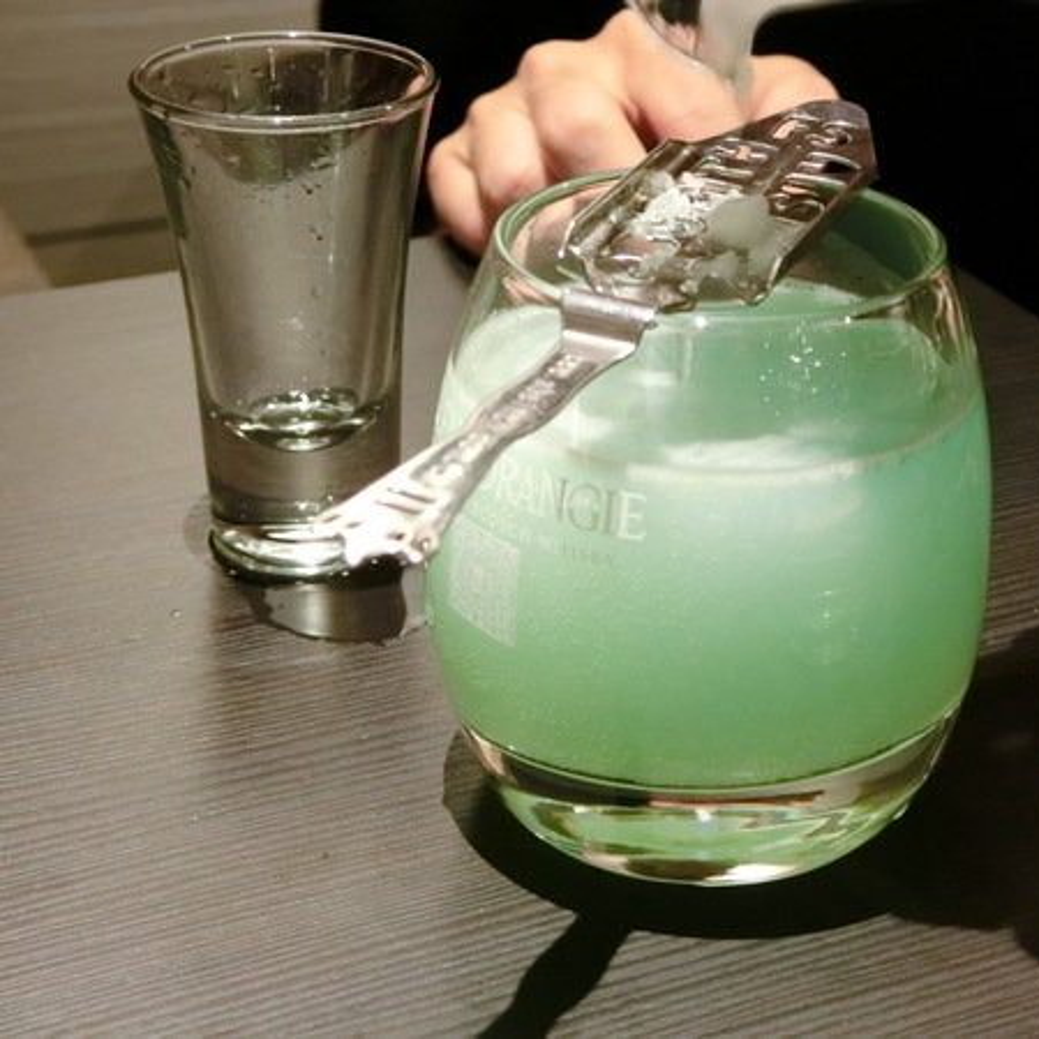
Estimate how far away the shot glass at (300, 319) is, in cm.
44.8
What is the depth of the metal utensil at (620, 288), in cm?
33.3
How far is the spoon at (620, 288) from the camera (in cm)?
33.3
